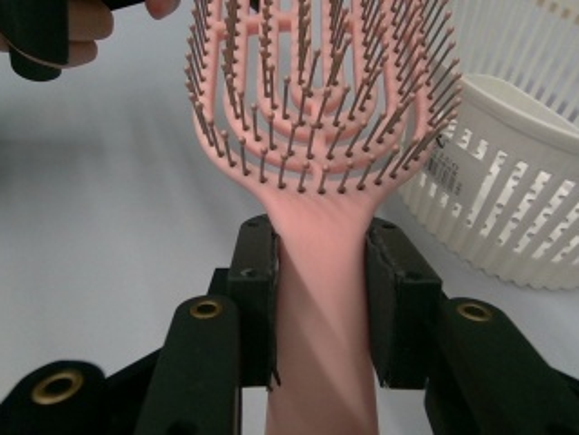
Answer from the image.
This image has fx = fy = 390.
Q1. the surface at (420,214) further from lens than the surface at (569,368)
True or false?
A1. True.

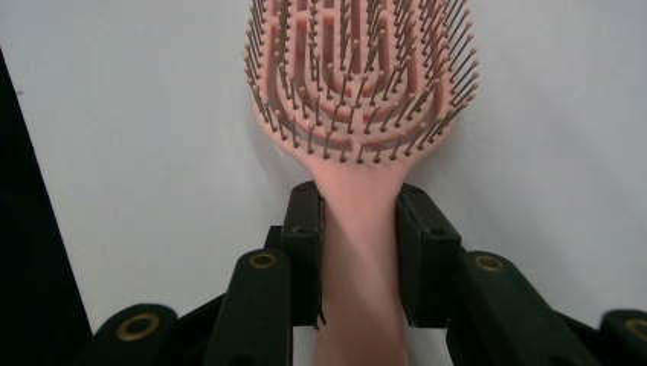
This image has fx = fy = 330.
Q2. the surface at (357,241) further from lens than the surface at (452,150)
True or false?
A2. False.

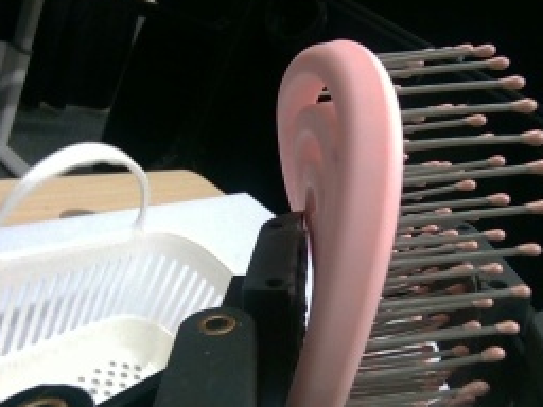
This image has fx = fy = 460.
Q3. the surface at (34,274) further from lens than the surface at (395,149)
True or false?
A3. True.

